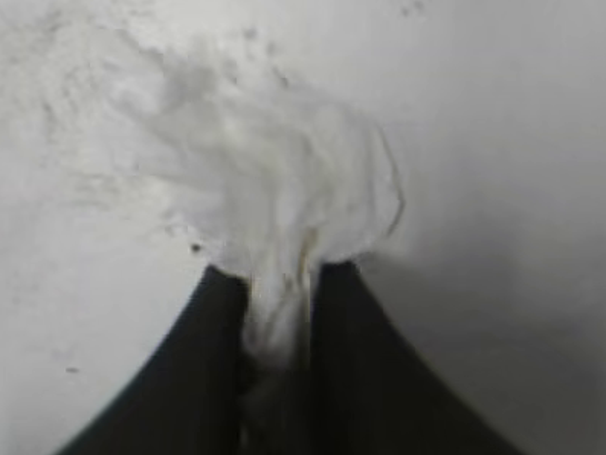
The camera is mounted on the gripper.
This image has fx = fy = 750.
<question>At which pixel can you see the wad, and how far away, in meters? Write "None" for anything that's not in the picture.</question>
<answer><270, 177>, 0.11 meters</answer>
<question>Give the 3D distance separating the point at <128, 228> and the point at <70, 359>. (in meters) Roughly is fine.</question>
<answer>0.02 meters.</answer>
